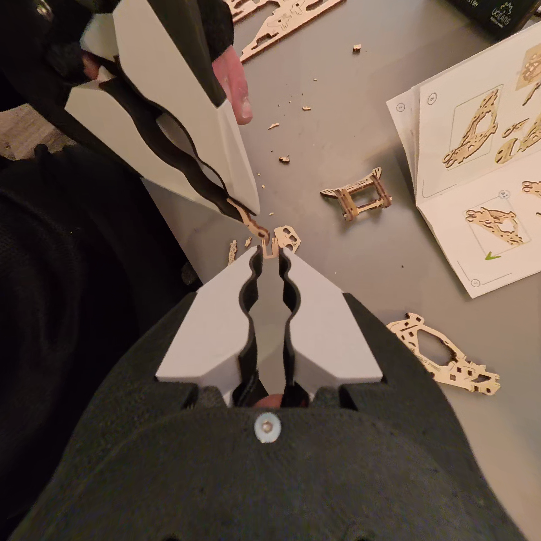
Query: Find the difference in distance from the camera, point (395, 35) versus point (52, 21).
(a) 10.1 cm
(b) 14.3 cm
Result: b
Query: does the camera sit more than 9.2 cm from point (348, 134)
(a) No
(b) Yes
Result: b
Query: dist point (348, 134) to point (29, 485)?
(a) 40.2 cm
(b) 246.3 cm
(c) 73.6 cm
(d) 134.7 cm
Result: a
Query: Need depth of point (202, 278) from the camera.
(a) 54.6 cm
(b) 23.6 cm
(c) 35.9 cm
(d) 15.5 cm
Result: b
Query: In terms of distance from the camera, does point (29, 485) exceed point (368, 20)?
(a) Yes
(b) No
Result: b
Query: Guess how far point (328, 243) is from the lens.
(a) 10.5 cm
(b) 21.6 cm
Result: b
